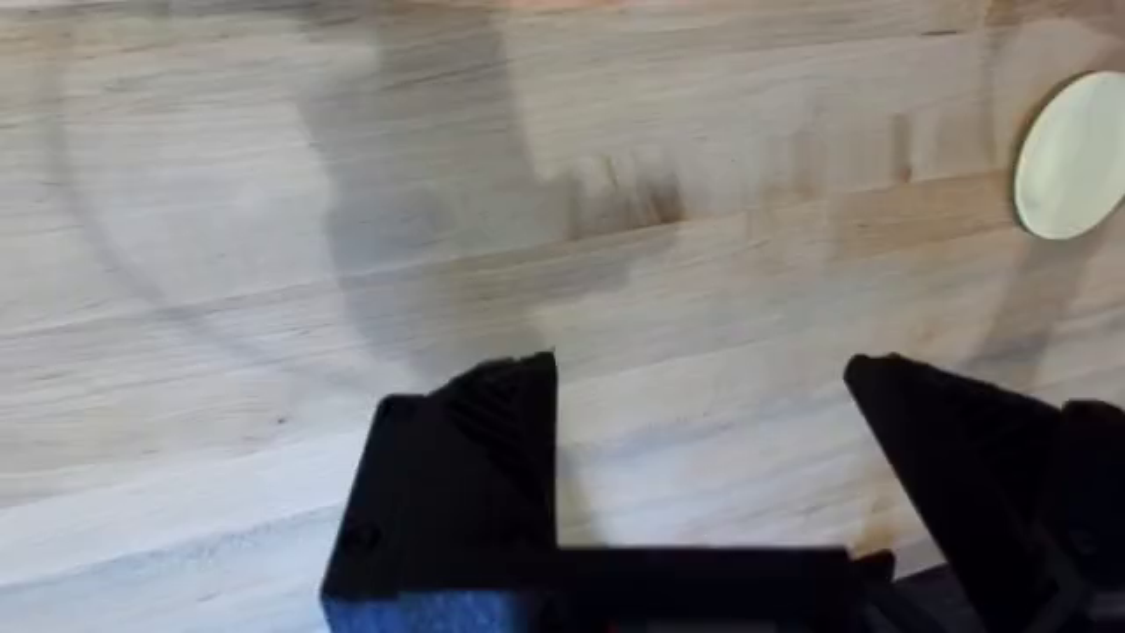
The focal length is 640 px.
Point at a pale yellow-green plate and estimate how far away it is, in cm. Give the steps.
Pixel: (1073, 155)
Edges: (1069, 85), (1069, 236)
Size in pixels = 236 - 85 = 151 px
True size ≈ 10.9 cm
Depth = focal length × true size / size in pixels = 640 × 10.9 / 151 = 46.2 cm
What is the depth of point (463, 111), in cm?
33.1
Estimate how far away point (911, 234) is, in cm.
44.0
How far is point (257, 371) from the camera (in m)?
0.347
